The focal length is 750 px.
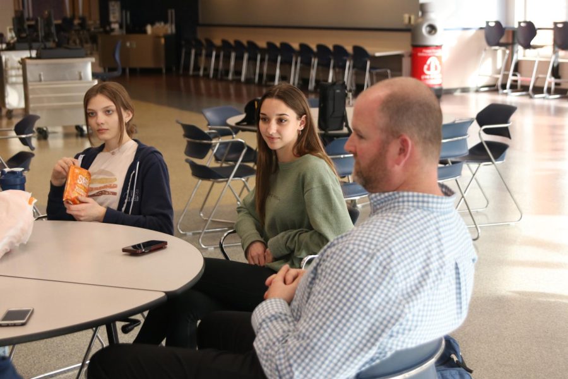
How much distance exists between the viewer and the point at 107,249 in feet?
8.19

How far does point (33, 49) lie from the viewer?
11023 mm

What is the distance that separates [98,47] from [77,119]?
38.2 ft

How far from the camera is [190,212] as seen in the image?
19.1 ft

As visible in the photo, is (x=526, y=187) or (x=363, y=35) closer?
(x=526, y=187)

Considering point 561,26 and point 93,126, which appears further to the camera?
point 561,26

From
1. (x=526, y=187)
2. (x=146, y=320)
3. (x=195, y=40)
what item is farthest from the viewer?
(x=195, y=40)

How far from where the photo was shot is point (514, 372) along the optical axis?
10.3 feet

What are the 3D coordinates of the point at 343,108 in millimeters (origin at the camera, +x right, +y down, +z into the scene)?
(390, -536, 4949)

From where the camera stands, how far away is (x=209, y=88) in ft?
48.6

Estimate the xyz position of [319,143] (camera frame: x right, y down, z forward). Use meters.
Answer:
(0.15, -0.19, 3.07)

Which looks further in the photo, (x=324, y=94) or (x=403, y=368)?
(x=324, y=94)

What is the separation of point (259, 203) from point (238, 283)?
0.42 meters

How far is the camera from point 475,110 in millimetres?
10727

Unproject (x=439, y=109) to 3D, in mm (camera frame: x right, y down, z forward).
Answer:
(361, -185, 1740)

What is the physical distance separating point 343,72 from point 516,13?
3293 millimetres

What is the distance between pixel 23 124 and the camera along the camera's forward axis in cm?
557

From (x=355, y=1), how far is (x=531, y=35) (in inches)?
146

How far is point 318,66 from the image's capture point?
15.0 m

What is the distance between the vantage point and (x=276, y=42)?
16.3 metres

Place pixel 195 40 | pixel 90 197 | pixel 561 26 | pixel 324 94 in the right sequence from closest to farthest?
1. pixel 90 197
2. pixel 324 94
3. pixel 561 26
4. pixel 195 40

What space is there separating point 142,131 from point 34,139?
1348 mm

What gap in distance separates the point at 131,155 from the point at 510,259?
8.24 feet
